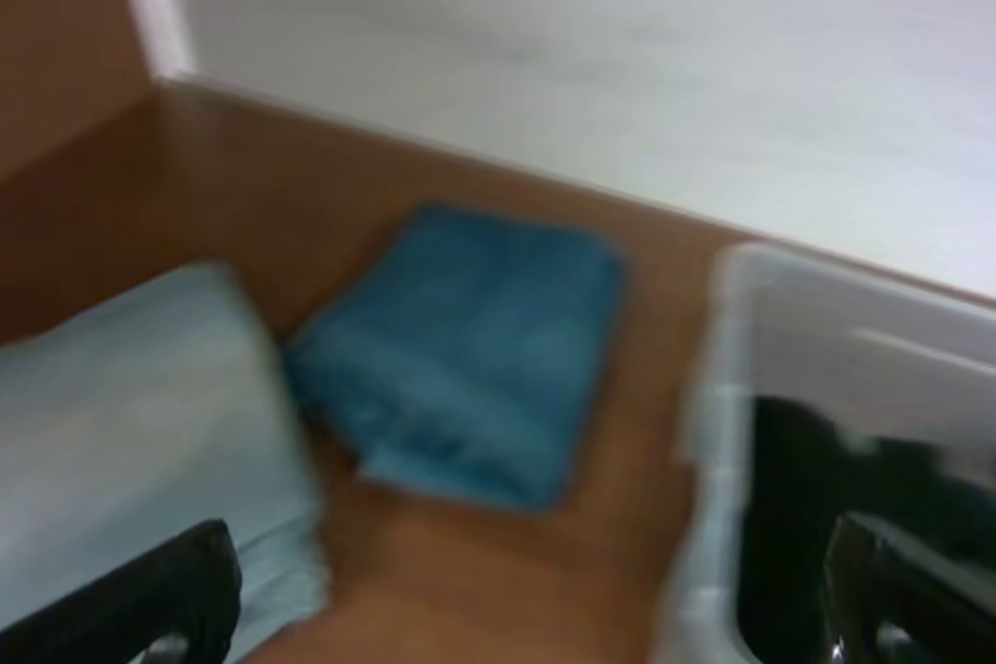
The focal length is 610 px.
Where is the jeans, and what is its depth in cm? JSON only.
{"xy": [462, 354], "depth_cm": 40.5}
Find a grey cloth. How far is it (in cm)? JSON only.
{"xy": [118, 447], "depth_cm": 32.9}
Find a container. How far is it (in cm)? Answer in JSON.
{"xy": [909, 305], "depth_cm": 38.7}
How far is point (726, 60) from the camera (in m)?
0.55
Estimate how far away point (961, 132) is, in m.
0.54
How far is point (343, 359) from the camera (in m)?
0.39
